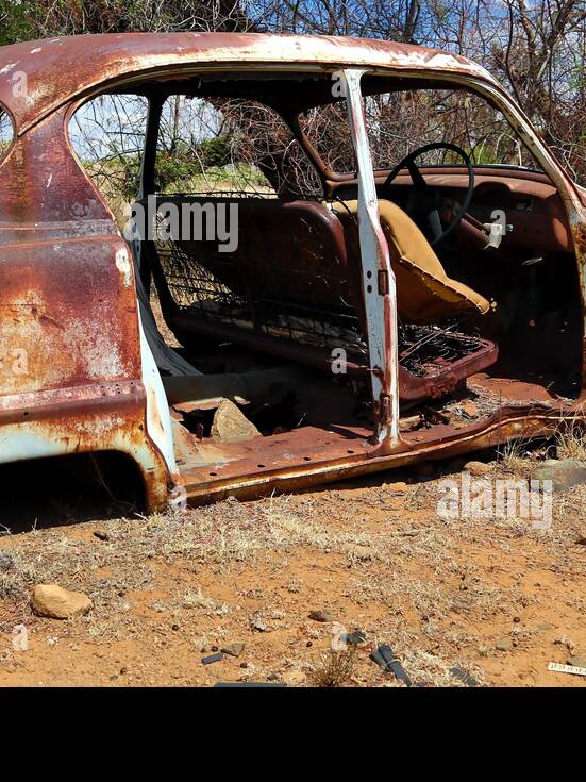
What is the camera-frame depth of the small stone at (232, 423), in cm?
447.3
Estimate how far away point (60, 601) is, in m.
2.914
